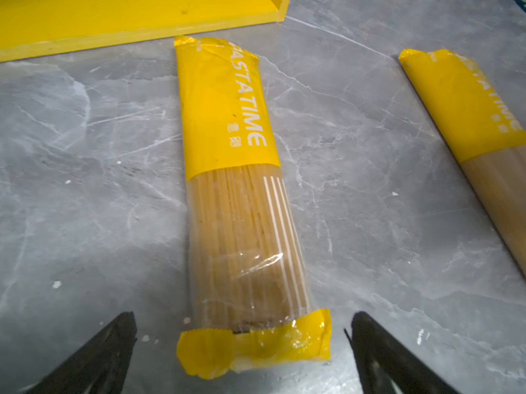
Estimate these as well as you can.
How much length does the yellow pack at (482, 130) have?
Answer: ~132mm
